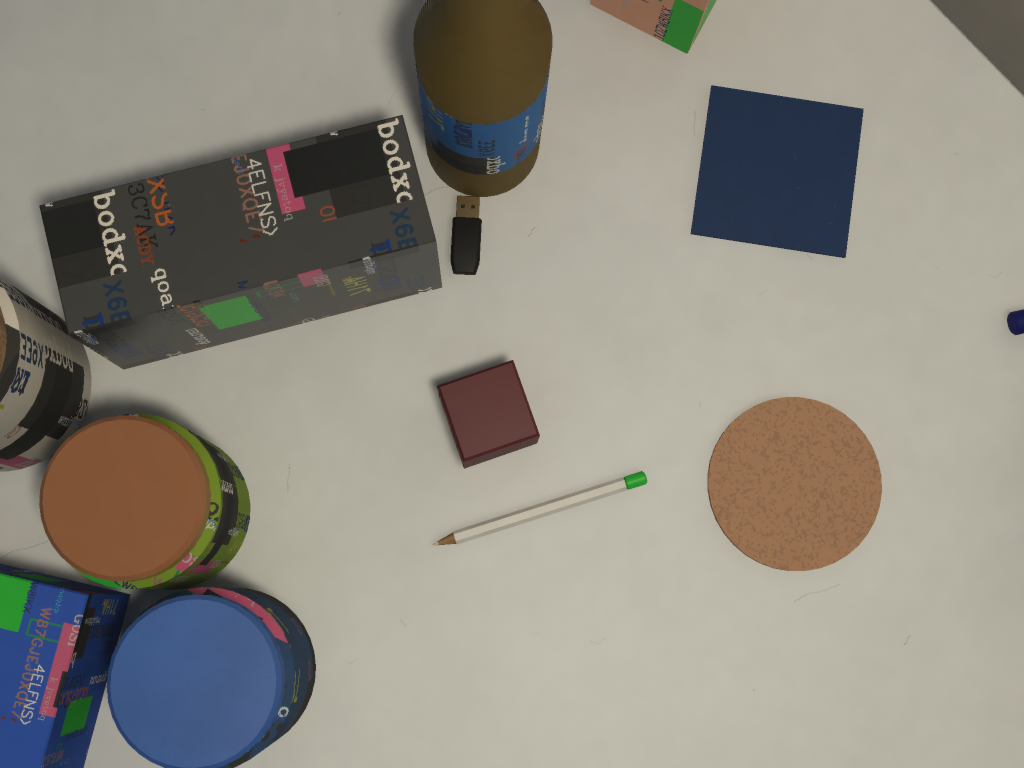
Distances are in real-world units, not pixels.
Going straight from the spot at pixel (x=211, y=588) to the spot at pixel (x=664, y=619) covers 22.8cm.
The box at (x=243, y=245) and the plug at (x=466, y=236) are 13.6cm apart.
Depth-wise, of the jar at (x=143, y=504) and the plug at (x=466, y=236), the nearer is the jar.
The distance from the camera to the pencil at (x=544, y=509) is 70.7cm.
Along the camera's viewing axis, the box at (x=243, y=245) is 63.0cm out.
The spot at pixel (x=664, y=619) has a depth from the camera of 70.7cm.
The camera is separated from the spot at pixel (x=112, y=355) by 68.2cm.
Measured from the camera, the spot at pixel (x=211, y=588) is 61.9cm away.
